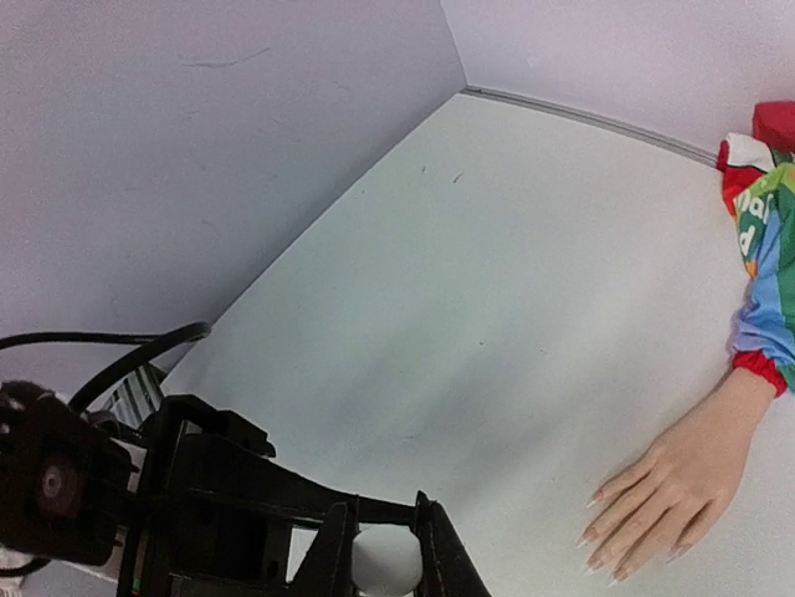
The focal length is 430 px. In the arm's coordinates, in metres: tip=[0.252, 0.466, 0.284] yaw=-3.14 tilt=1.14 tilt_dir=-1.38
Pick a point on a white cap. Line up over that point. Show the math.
White cap: pixel (386, 561)
Spot straight below the gripper: (518, 548)
Offset right in the picture ≈ 0.002 m
Offset up in the picture ≈ -0.012 m
Picture right, in the arm's axes = (cos(yaw), sin(yaw)) = (cos(-3.14), sin(-3.14)) = (-1.000, -0.002)
Picture up, in the arm's axes = (-sin(yaw), cos(yaw)) = (0.002, -1.000)
Move = offset right × picture right + offset up × picture up = 0.002 × (-1.000, -0.002) + (-0.012) × (0.002, -1.000) = (-0.002, 0.012) m
Goal = tip + move = (0.252, 0.466) + (-0.002, 0.012) = (0.250, 0.478) m
Length of the move = √((-0.002)² + 0.012²) = 0.012 m
Lined up before moving (within 0.02 m)? 0.012 < 0.02, so yes
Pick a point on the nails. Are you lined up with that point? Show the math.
Nails: pixel (585, 540)
Spot straight below the gripper: (518, 548)
Offset right in the picture ≈ 0.057 m
Offset up in the picture ≈ -0.002 m
Picture right, in the arm's axes = (cos(yaw), sin(yaw)) = (cos(-3.14), sin(-3.14)) = (-1.000, -0.002)
Picture up, in the arm's axes = (-sin(yaw), cos(yaw)) = (0.002, -1.000)
Move = offset right × picture right + offset up × picture up = 0.057 × (-1.000, -0.002) + (-0.002) × (0.002, -1.000) = (-0.057, 0.002) m
Goal = tip + move = (0.252, 0.466) + (-0.057, 0.002) = (0.195, 0.468) m
Length of the move = √((-0.057)² + 0.002²) = 0.057 m
Lined up (within 0.02 m)? 0.057 ≥ 0.02, so no
